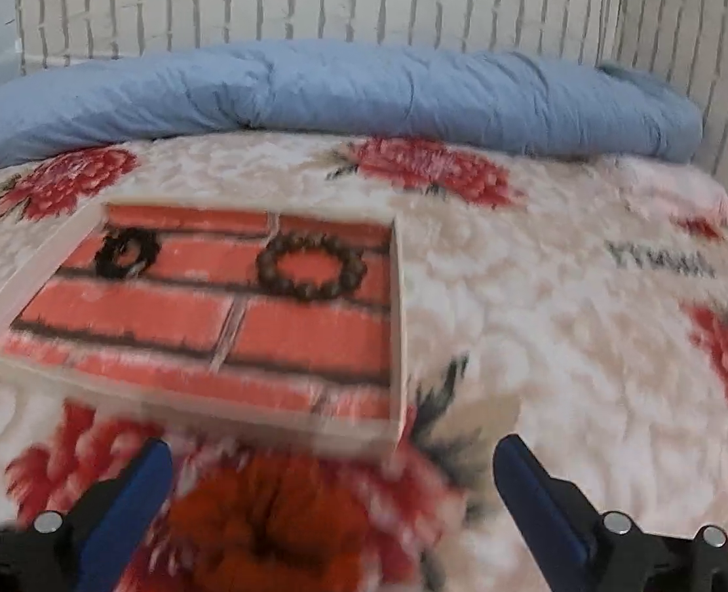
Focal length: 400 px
1. Estimate the distance from the camera to pixel 609,251. A rough figure will do. Tell me briefly.
The camera is 46 centimeters from pixel 609,251.
2. How far is pixel 609,251 located from pixel 489,258? A rough figure will do. Tell me briefly.
21 centimeters or so.
3. Distance of pixel 369,61 from the lens? A rough figure will do. Tell me briefly.
The camera is 68 centimeters from pixel 369,61.
4. Next, the distance between pixel 369,61 and pixel 170,272. A rough figure will do. Tell me briefly.
Close to 58 centimeters.
5. Identify the one closer to the camera: pixel 489,258 or pixel 170,272. Tell me briefly.
Pixel 170,272.
6. What's the camera depth reading for pixel 107,446? A rough figure will do. Tell me briefly.
Looks like 19 centimeters.
7. Measure the straight-line distance from pixel 37,125 to pixel 107,446. A rough figure will do. Tell me briefly.
~69 centimeters
